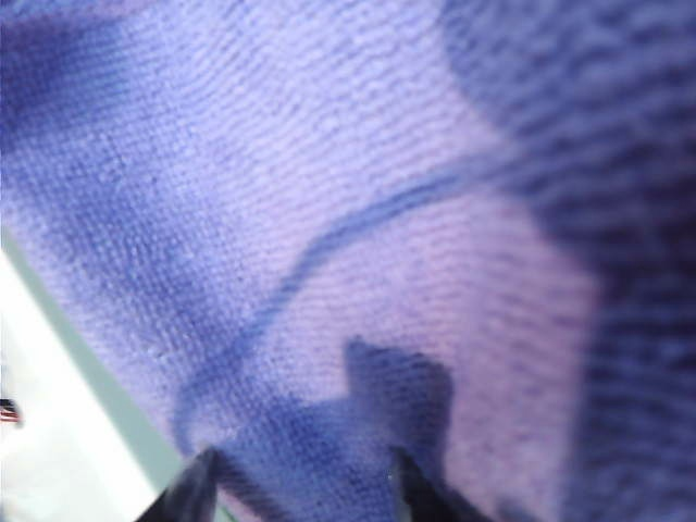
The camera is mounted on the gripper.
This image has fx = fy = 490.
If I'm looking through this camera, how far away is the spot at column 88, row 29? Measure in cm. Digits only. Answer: 10.9
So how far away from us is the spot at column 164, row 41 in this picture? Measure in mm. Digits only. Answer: 102
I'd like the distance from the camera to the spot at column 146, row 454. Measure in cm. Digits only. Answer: 21.6
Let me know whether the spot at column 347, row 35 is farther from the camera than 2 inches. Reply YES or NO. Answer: YES.
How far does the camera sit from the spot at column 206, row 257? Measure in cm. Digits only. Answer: 11.6
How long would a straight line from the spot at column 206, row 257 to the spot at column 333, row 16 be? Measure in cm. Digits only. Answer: 6.0
